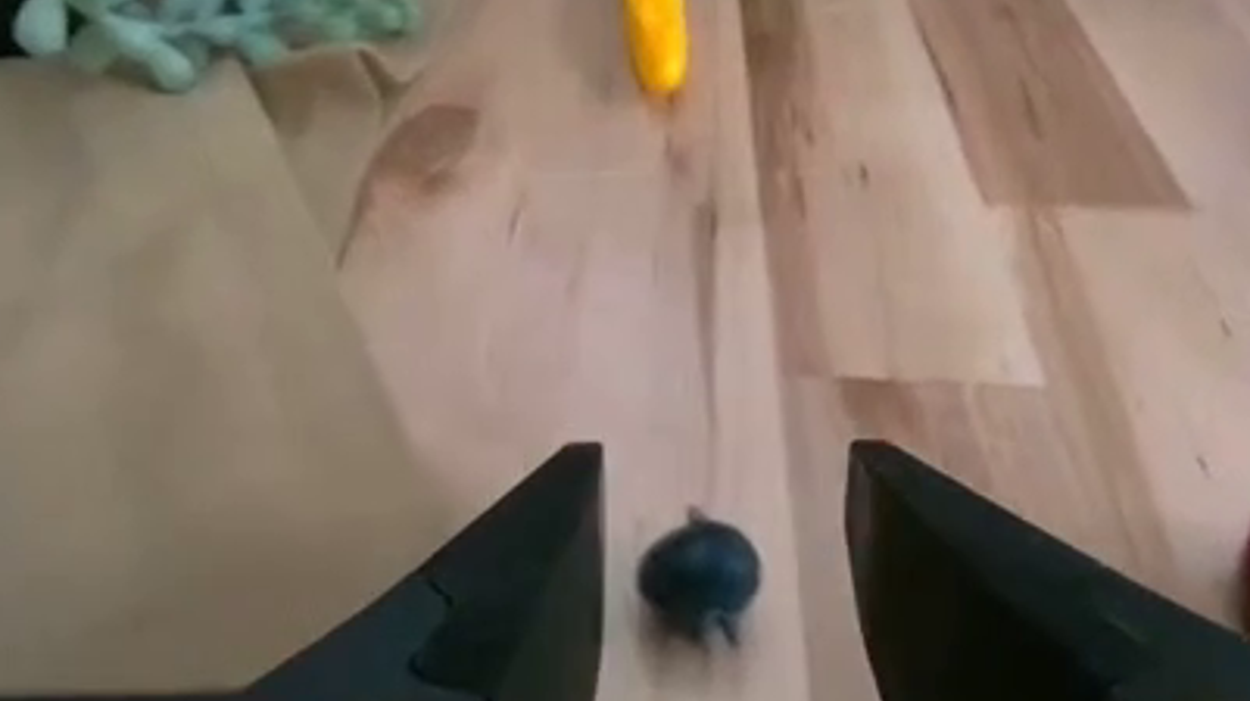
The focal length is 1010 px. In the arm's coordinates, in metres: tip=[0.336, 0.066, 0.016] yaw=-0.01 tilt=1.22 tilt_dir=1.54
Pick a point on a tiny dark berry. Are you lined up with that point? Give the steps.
Tiny dark berry: at (702, 562)
Going straight down, the gripper lands at: (722, 582)
Error right in the picture ≈ -0.002 m
Error up in the picture ≈ 0.002 m
Picture right, in the arm's axes = (cos(yaw), sin(yaw)) = (cos(-0.01), sin(-0.01)) = (1.000, -0.010)
Picture up, in the arm's axes = (-sin(yaw), cos(yaw)) = (0.010, 1.000)
Move = error right × picture right + error up × picture up = -0.002 × (1.000, -0.010) + 0.002 × (0.010, 1.000) = (-0.002, 0.002) m
New position = tip + move = (0.336, 0.066) + (-0.002, 0.002) = (0.334, 0.068) m
Length of the move = √((-0.002)² + 0.002²) = 0.003 m
Lined up (within 0.02 m)? 0.003 < 0.02, so yes
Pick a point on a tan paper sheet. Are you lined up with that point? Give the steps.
Tan paper sheet: at (17, 450)
Going straight down, the gripper lands at: (722, 582)
Error right in the picture ≈ -0.095 m
Error up in the picture ≈ 0.021 m
Picture right, in the arm's axes = (cos(yaw), sin(yaw)) = (cos(-0.01), sin(-0.01)) = (1.000, -0.010)
Picture up, in the arm's axes = (-sin(yaw), cos(yaw)) = (0.010, 1.000)
Move = error right × picture right + error up × picture up = -0.095 × (1.000, -0.010) + 0.021 × (0.010, 1.000) = (-0.095, 0.022) m
New position = tip + move = (0.336, 0.066) + (-0.095, 0.022) = (0.241, 0.088) m
Length of the move = √((-0.095)² + 0.022²) = 0.098 m
Lined up (within 0.02 m)? 0.098 ≥ 0.02, so no
